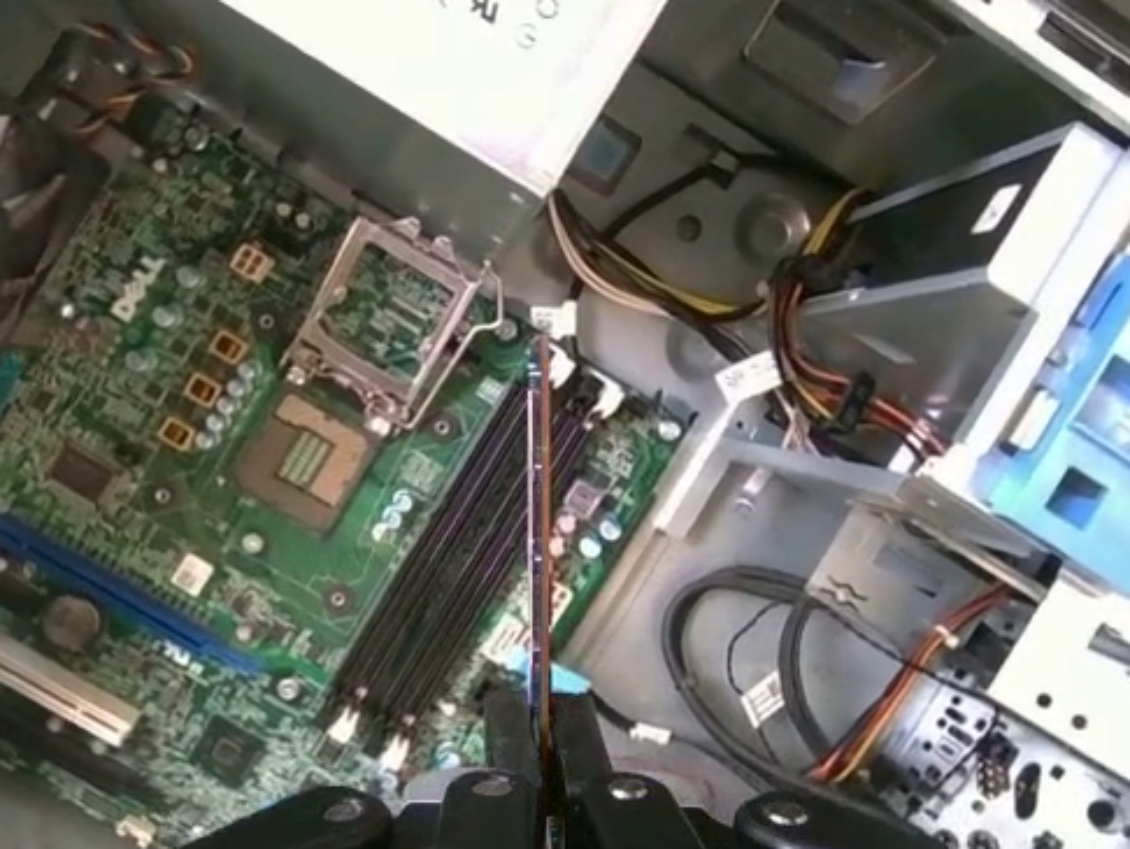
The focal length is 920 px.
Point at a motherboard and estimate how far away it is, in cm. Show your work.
Location: (198, 584)
Endpoints: (84, 811), (377, 224)
Apparent size = √((377 - 84)² + (811 - 224)²) = 656 px
True size ≈ 24.5 cm
Depth = focal length × true size / apparent size = 920 × 24.5 / 656 = 34.4 cm
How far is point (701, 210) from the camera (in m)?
0.354
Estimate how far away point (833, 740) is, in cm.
36.7
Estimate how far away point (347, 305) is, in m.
0.337
